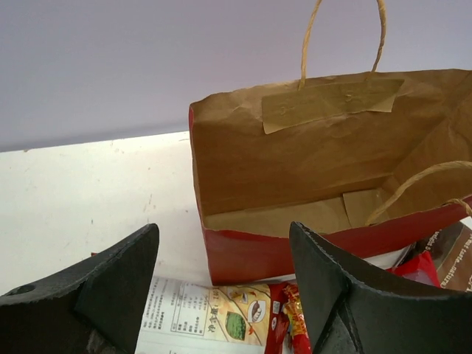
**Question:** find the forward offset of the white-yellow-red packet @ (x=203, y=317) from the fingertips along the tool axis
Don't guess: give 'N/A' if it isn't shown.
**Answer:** about 0.023 m

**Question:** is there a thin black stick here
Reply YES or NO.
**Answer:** NO

